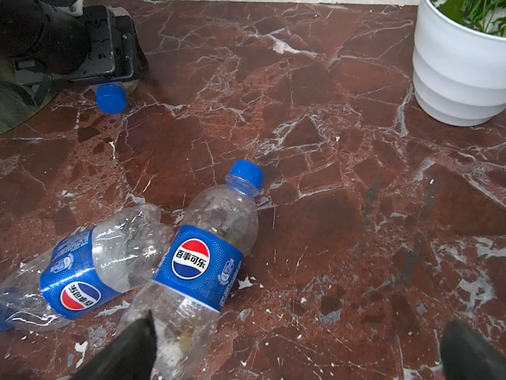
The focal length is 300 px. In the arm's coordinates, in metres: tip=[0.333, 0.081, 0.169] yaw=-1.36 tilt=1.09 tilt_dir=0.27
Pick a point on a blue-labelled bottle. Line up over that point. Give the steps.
Blue-labelled bottle: pixel (184, 297)
Where the gripper would land: (314, 366)
Error right in the image: about -0.084 m
Error up in the image: about 0.034 m
Image right, in the arm's axes = (cos(yaw), sin(yaw)) = (cos(-1.36), sin(-1.36)) = (0.209, -0.978)
Image up, in the arm's axes = (-sin(yaw), cos(yaw)) = (0.978, 0.209)
Move = error right * image right + error up * image up = -0.084 * (0.209, -0.978) + 0.034 * (0.978, 0.209) = (0.016, 0.089) m
Target = tip + move = (0.333, 0.081) + (0.016, 0.089) = (0.349, 0.170) m
Distance to move = sqrt(0.016^2 + 0.089^2) = 0.090 m
Lined up already (within 0.02 m)? 0.090 >= 0.02, so no
